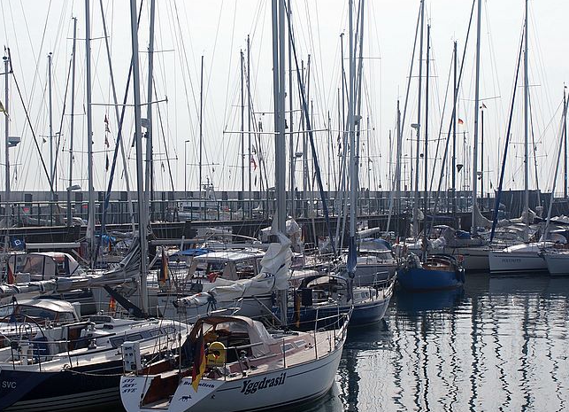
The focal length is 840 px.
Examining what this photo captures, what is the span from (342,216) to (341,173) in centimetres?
253

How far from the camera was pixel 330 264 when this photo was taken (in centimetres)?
3653

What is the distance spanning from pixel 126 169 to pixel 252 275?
21.8ft

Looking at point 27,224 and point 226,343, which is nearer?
point 226,343

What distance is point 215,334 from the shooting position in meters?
19.7

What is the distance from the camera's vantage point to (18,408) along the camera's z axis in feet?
59.6

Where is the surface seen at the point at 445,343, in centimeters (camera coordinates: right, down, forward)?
(556, 473, 2892)

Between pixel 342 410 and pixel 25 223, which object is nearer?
pixel 342 410

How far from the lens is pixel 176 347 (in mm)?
20214

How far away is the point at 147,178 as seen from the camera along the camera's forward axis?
32593mm

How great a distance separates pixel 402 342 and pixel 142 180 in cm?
1079

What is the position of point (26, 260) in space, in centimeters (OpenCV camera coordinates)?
(-959, 204, 3119)

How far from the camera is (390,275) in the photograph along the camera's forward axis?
39548 mm

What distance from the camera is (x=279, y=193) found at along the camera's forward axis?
876 inches

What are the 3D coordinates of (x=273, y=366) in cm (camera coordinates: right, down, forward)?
(-24, 359, 1880)

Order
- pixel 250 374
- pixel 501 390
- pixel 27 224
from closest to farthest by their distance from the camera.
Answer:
pixel 250 374, pixel 501 390, pixel 27 224

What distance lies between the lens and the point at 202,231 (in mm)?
48288

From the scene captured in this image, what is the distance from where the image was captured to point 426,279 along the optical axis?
42130 millimetres

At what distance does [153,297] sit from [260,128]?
30.9 m

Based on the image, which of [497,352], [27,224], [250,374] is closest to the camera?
[250,374]

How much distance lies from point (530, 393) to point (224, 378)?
8.46 m

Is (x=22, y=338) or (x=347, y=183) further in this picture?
(x=347, y=183)

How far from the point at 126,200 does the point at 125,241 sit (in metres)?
21.6
